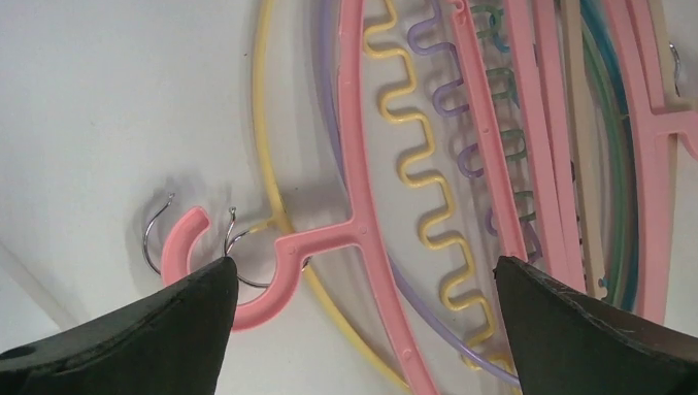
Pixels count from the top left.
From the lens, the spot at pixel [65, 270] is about 25.8 cm away.
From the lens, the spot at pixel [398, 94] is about 31.6 cm away.
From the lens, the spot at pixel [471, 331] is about 32.0 cm away.
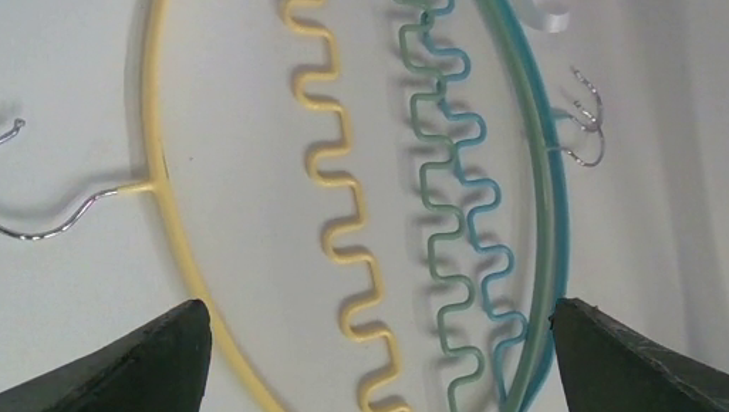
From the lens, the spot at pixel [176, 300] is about 31.0 cm away.
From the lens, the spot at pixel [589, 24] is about 54.6 cm away.
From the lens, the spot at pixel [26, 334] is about 27.3 cm away.
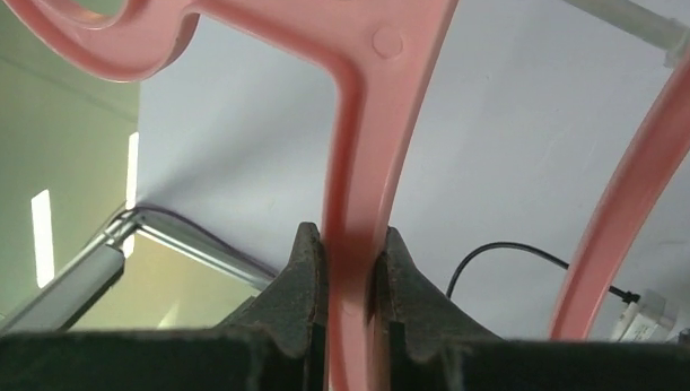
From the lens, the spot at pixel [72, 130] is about 109.4 cm away.
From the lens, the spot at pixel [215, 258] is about 93.3 cm away.
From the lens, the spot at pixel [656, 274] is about 69.0 cm away.
